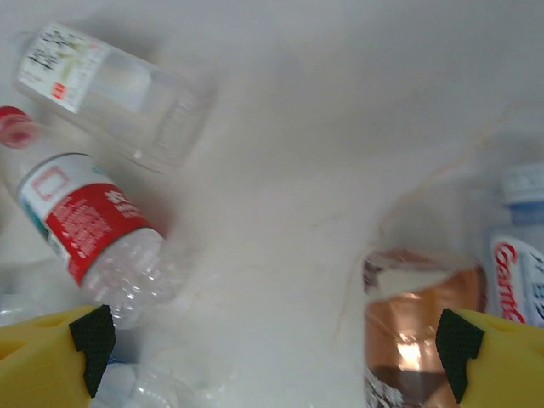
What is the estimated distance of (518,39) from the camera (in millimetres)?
198

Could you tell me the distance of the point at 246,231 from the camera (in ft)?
0.791

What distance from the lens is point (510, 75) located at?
19.7 cm

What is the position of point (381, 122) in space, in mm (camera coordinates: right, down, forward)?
(73, -53, 219)

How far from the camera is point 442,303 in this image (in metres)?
0.141

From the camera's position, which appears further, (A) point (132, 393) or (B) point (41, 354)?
(A) point (132, 393)

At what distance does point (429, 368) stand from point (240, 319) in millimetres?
130

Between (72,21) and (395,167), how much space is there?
339mm

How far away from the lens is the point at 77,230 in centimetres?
21.7

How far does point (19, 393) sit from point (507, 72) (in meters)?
0.259

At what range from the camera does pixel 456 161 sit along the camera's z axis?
202 mm

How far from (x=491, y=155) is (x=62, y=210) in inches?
10.83

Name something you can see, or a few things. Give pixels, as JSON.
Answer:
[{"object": "blue-label bottle", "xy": [517, 255]}]

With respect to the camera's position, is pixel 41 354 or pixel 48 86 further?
pixel 48 86

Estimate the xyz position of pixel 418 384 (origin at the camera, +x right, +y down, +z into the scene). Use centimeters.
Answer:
(6.4, 7.8, 14.2)

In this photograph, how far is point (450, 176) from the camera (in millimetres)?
202

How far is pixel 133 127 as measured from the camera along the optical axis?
0.753 feet
